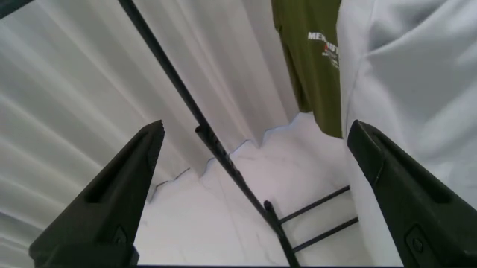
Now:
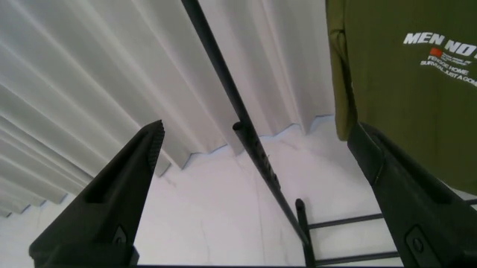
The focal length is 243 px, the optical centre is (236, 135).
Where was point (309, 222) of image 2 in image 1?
[279, 218]
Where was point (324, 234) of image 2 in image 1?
[294, 224]
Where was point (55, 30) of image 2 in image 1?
[2, 83]
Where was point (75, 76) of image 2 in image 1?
[26, 126]
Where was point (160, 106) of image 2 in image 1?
[119, 142]
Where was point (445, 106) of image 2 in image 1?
[342, 83]
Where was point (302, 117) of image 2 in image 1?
[253, 129]
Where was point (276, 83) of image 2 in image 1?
[224, 103]
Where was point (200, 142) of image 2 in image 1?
[164, 172]
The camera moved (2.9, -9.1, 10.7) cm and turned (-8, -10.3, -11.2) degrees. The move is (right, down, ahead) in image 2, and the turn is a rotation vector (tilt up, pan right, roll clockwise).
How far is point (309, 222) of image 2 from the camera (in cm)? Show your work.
Match in image 1: (279, 218)
Lens distortion: small
Corrected for the turn = (279, 218) rotated by (8, 10.3, 11.2) degrees = (309, 195)
Disparity in y = 195 − 222 = -27 px
Pixels from centre = 195 − 135 = 60 px
Depth = (focal length × move down − pixels from centre × move ahead) / disparity = (243 × (-9.1) − 60 × 10.7) / (-27) = (-2211.3 − 642) / (-27) = -2853.3 / (-27) = 105.7 cm
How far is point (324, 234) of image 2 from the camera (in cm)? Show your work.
Match in image 1: (294, 224)
Lens distortion: small
Corrected for the turn = (294, 224) rotated by (8, 10.3, 11.2) degrees = (323, 205)
Disparity in y = 205 − 234 = -29 px
Pixels from centre = 205 − 135 = 70 px
Depth = (focal length × move down − pixels from centre × move ahead) / disparity = (243 × (-9.1) − 70 × 10.7) / (-29) = (-2211.3 − 749) / (-29) = -2960.3 / (-29) = 102.1 cm
